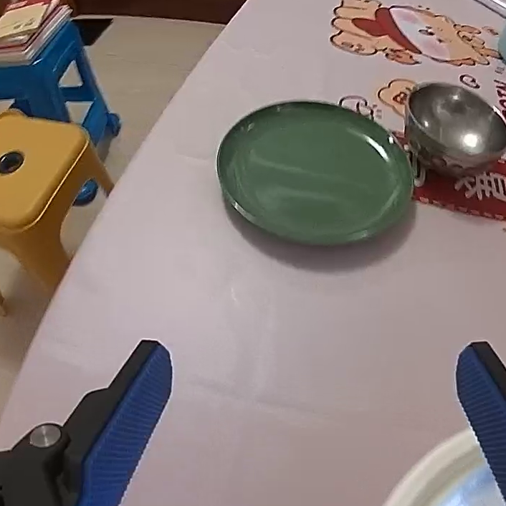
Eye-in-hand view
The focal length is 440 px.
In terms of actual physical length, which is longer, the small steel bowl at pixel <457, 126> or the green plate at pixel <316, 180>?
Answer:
green plate
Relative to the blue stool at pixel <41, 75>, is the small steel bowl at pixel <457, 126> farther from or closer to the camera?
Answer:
closer
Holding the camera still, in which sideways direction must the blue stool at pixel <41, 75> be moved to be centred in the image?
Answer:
right
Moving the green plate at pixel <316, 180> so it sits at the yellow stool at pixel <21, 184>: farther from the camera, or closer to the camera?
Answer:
farther
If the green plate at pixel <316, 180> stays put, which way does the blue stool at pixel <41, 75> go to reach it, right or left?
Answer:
right
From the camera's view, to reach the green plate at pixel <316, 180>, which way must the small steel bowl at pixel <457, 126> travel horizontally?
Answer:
left
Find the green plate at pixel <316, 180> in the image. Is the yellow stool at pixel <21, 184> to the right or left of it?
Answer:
left
